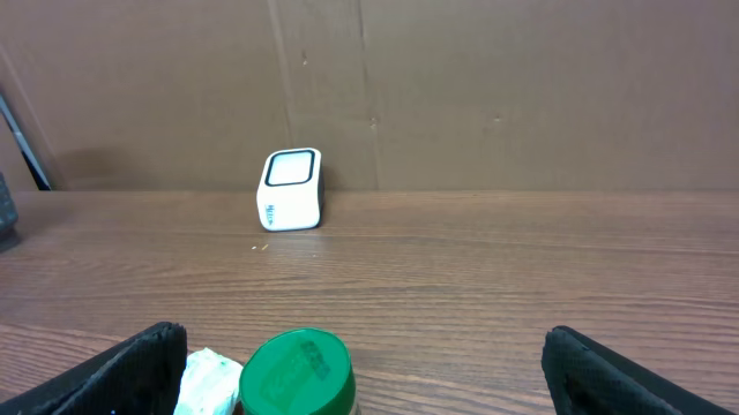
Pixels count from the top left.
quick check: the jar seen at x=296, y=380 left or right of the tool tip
With respect to the fingers, the jar seen at x=296, y=380 is located on the left.
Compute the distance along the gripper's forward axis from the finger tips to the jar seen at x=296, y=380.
The jar seen at x=296, y=380 lies ahead of the gripper tips, along the gripper axis, by 0.080 m.
